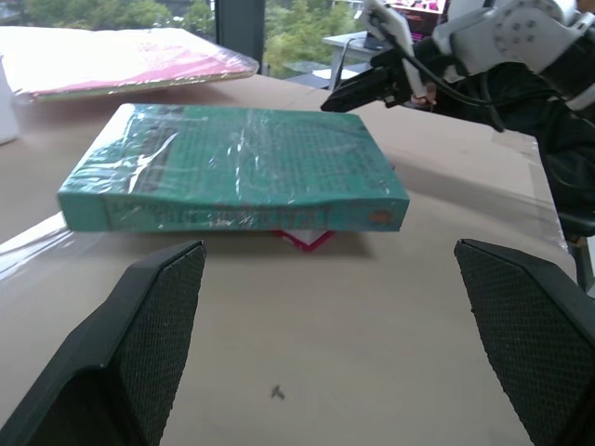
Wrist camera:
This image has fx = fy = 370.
Give me the depth of pixel x=246, y=135.

321 mm.

I'm trying to tell which is farther from the camera, pixel x=219, y=97 or pixel x=11, y=139.

Pixel x=219, y=97.

Can you tell how far pixel x=488, y=15 is from the camera?

320 mm.

